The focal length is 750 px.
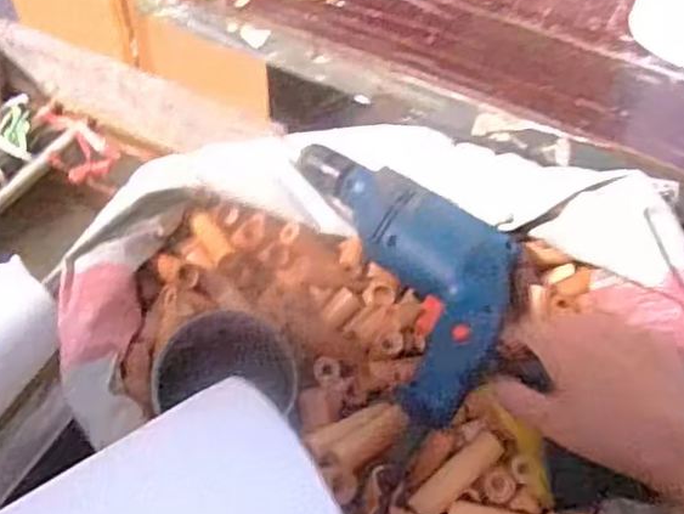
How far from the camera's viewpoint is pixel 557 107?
0.658m

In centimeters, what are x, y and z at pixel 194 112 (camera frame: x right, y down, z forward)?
(-16.8, -16.6, 84.1)

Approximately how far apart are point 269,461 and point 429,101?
1.472ft

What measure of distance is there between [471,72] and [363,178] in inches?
5.57

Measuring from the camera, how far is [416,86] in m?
0.690

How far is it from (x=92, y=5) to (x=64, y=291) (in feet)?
2.289

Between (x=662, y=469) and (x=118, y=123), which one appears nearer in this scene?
(x=662, y=469)

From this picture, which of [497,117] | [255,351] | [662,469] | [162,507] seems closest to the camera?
[162,507]

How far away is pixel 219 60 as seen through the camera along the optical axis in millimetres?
1114

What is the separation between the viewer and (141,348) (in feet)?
1.849

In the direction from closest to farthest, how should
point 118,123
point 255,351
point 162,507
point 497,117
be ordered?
point 162,507
point 255,351
point 497,117
point 118,123

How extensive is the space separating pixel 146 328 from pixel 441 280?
0.232 meters

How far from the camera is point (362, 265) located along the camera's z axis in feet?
2.108

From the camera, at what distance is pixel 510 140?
26.63 inches

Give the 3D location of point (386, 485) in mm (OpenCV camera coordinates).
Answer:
(28, 144, 493)

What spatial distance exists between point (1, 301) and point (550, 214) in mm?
467

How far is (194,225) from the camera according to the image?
64.6 cm

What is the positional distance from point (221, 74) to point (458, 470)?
0.774 meters

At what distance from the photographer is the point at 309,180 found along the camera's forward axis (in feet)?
2.158

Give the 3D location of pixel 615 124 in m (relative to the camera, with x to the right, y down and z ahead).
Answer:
(0.233, -0.115, 0.649)

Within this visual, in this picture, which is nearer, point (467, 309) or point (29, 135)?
point (467, 309)

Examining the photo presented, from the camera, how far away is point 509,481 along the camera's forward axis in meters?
0.549

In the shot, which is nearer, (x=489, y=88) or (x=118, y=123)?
(x=489, y=88)
